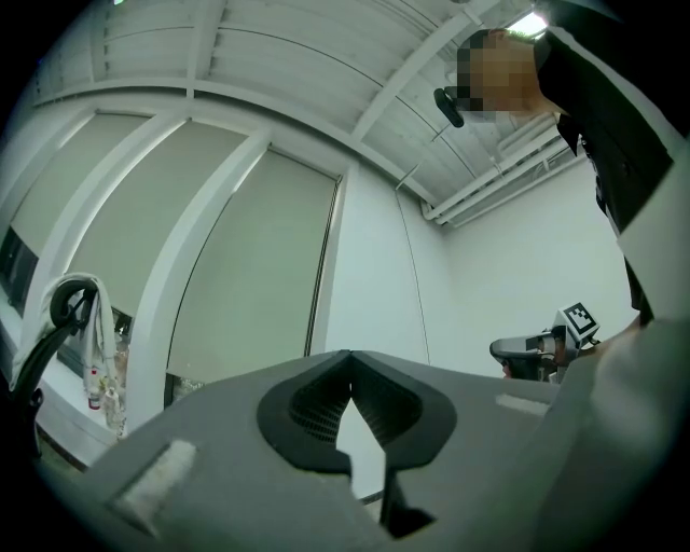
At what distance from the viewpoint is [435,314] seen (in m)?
1.217

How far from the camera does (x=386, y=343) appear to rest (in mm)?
879

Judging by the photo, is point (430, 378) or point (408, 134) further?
point (408, 134)

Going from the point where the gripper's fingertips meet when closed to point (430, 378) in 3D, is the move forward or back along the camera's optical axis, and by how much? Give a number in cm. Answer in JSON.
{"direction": "back", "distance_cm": 4.6}

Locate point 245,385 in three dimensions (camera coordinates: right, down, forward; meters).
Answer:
(-0.047, 0.053, 0.061)

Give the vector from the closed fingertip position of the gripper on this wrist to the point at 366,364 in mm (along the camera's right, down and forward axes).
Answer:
(4, 0, -23)

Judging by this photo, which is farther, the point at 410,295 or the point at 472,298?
the point at 472,298

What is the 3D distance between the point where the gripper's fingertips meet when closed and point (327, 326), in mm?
679

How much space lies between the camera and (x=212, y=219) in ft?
2.370

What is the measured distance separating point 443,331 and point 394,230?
95.6cm

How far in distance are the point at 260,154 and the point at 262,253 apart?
0.864 meters

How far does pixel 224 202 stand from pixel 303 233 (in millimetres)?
533

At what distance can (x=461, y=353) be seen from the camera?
1.278 meters

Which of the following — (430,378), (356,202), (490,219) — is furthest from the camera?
(490,219)

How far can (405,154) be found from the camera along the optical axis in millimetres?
1366

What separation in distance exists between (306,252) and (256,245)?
0.315 metres

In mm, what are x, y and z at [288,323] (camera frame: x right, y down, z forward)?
(-310, 278, 843)

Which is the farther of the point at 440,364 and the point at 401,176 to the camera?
the point at 401,176

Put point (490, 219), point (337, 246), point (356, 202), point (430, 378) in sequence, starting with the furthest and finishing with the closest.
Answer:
point (490, 219)
point (356, 202)
point (337, 246)
point (430, 378)

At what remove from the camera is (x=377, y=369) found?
3.14 inches

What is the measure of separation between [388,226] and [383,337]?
33.33 inches

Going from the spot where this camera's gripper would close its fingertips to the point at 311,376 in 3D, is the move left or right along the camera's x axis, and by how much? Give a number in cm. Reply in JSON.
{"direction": "left", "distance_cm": 2.5}

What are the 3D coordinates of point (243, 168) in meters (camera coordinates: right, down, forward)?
(-0.663, -0.681, 0.851)

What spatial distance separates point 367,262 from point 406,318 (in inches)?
18.22

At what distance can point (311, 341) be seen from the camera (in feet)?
2.899

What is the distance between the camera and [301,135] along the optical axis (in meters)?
1.086

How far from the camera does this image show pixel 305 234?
1069mm
